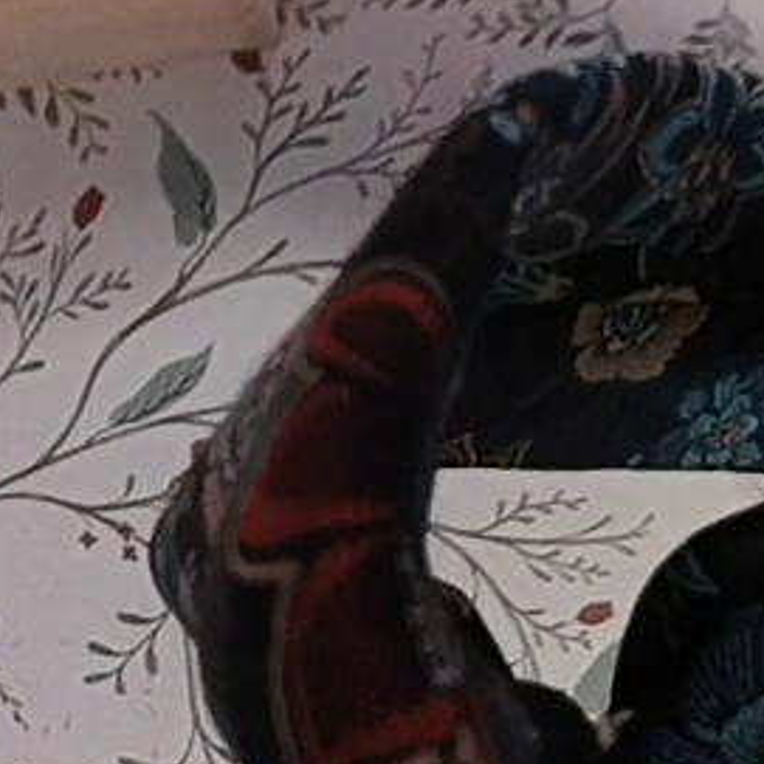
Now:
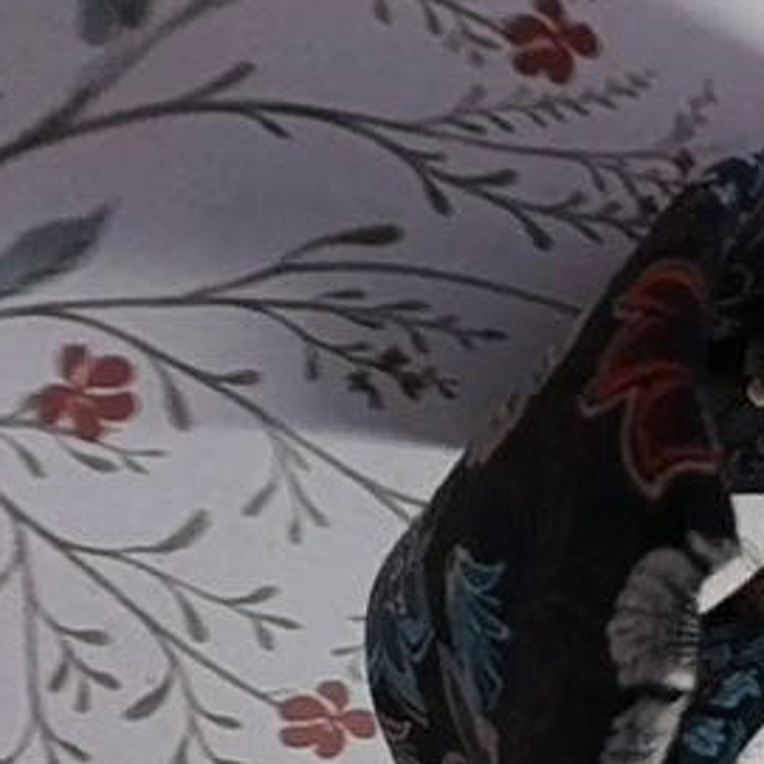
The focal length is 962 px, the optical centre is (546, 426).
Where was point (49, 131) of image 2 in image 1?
[166, 303]
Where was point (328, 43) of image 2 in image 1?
[332, 218]
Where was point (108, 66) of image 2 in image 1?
[197, 257]
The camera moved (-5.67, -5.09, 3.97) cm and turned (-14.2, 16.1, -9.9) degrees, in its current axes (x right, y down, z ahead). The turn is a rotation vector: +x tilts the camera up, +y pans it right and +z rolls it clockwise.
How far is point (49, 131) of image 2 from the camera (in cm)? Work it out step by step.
Match in image 1: (166, 303)
Lens distortion: too large to triangulate
Estimated depth: about 12.0 cm
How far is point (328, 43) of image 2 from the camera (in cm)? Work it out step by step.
Match in image 1: (332, 218)
Lens distortion: too large to triangulate
Estimated depth: about 13.1 cm
